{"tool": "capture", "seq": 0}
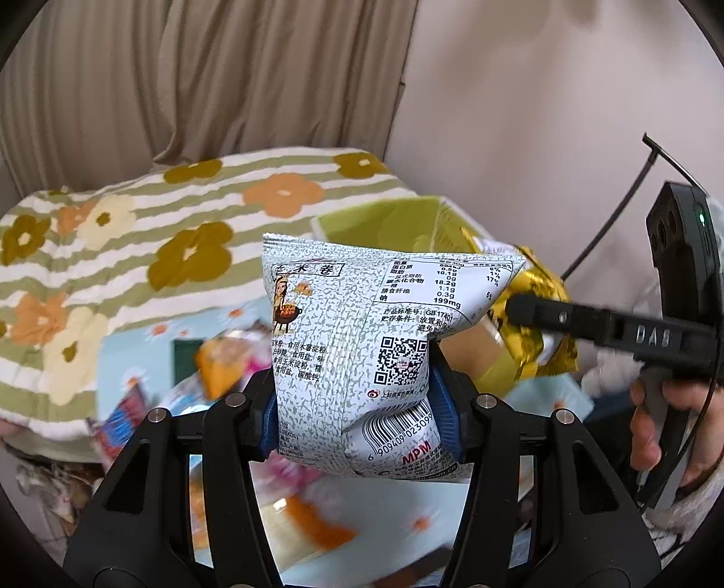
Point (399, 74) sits 119.9 cm from the camera.
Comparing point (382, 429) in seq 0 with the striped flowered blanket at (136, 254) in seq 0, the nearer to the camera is point (382, 429) in seq 0.
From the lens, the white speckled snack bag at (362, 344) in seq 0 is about 8.7 cm away.
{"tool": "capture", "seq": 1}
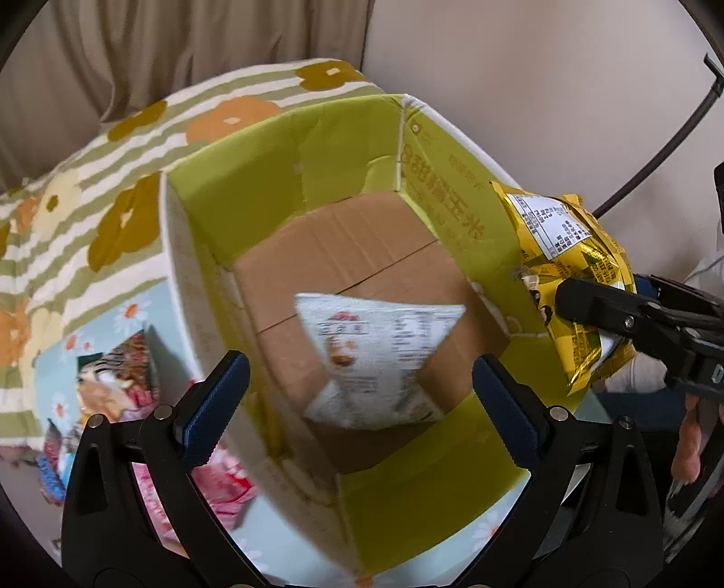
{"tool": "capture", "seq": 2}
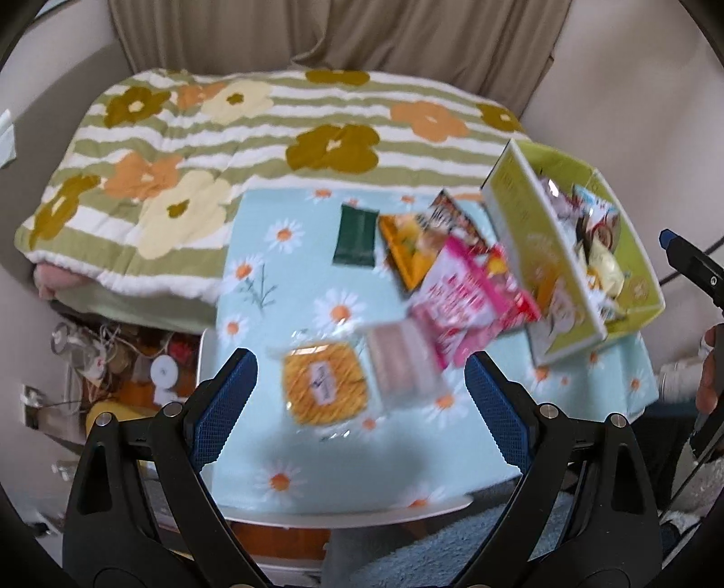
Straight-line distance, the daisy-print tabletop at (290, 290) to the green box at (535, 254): 31.7 cm.
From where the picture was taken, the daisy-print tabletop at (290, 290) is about 32.7 cm away.
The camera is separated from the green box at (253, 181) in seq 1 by 24.2 cm.
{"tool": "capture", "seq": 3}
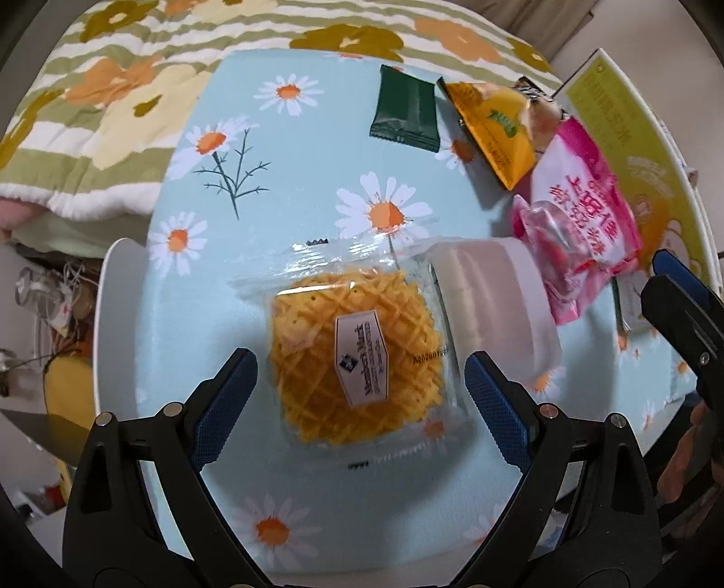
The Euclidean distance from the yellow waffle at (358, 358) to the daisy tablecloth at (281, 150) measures 13.9 cm.
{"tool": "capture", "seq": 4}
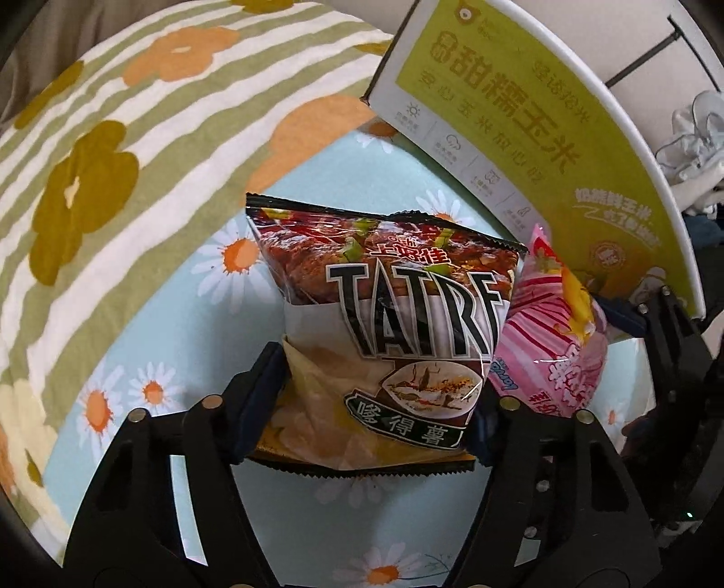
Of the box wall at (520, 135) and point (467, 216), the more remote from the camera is point (467, 216).
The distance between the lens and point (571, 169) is 11.7 cm.
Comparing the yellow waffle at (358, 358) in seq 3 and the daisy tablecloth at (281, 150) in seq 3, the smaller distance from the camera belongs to the yellow waffle.
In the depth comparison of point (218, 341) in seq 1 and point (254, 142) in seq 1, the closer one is point (218, 341) in seq 1.
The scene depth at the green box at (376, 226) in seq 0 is 45.1 cm.
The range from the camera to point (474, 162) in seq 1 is 22.9 cm.
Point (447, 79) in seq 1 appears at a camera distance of 78.9 cm.
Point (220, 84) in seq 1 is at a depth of 72.7 cm.
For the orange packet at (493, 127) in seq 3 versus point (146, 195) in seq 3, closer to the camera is the orange packet at (493, 127) in seq 3.
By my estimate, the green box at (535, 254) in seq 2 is 31.7 cm from the camera.
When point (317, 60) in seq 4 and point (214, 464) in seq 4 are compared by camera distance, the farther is point (317, 60) in seq 4.
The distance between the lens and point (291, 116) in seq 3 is 17.5 cm.
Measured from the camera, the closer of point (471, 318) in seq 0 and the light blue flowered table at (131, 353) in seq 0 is point (471, 318) in seq 0.
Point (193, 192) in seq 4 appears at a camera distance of 31.9 cm.
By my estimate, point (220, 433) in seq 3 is 7.2 cm from the camera.
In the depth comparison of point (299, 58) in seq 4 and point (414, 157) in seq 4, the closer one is point (414, 157) in seq 4.
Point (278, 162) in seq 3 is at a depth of 16.3 cm.
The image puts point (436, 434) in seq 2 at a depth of 26.8 cm.
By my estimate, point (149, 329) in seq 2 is 81.5 cm from the camera.
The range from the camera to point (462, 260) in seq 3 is 14.6 cm.
